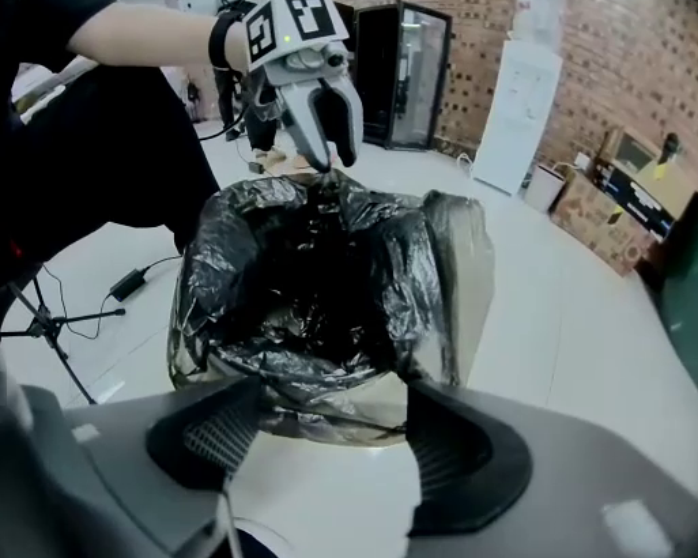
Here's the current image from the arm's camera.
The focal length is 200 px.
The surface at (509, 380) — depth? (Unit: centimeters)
About 38.6 cm from the camera.

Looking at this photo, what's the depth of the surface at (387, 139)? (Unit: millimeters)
I'd say 1404 mm.

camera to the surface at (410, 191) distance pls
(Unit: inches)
Around 37.1 in.

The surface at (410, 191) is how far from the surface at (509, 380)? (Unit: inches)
Roughly 33.9 in in a straight line.

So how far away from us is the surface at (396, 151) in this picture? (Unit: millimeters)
It's 1416 mm away.

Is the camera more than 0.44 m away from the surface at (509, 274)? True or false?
true

